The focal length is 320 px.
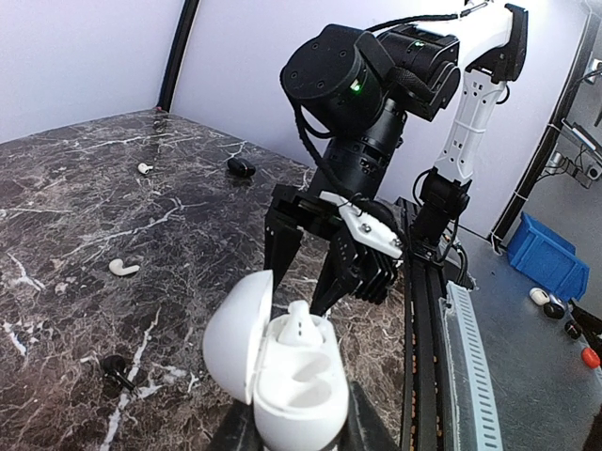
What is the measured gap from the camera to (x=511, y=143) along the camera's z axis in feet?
2.18

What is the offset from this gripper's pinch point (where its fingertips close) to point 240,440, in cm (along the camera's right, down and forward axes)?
(-1.5, -0.5, -3.0)

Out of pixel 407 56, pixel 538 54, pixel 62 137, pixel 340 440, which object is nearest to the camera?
pixel 340 440

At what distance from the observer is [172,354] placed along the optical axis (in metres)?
0.23

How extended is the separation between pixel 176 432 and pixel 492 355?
1.274 feet

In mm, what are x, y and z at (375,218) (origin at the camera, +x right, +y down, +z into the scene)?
(53, -5, 204)

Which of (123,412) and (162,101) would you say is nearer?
(123,412)

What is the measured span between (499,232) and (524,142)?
0.816ft

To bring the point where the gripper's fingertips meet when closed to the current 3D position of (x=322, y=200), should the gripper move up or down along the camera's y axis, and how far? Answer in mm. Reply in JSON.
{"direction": "up", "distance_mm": 74}

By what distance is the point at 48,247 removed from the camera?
270 mm

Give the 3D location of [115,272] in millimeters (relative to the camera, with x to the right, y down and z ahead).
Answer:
(-172, 44, 278)

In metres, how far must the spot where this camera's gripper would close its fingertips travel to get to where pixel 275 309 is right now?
0.23

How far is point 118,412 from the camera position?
0.17 m

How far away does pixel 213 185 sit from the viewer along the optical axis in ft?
1.69

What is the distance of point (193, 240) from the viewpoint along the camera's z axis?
0.37 m

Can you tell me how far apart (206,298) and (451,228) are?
0.61 m

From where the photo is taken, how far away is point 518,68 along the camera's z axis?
34.6 cm

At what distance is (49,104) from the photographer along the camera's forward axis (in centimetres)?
49.1

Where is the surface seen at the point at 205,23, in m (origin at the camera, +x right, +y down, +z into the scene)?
(-0.246, -0.568, 0.760)

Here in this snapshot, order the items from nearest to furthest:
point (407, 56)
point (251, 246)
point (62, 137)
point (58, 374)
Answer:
1. point (58, 374)
2. point (407, 56)
3. point (251, 246)
4. point (62, 137)

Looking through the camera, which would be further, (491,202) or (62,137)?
(491,202)

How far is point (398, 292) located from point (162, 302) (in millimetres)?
304

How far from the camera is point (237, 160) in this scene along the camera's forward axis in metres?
0.59

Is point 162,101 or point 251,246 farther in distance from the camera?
point 162,101

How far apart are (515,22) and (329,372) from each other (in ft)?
1.54

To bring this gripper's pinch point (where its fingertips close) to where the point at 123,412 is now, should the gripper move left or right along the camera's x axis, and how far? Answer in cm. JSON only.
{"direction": "left", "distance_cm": 12.0}

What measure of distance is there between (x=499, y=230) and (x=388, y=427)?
85.1cm
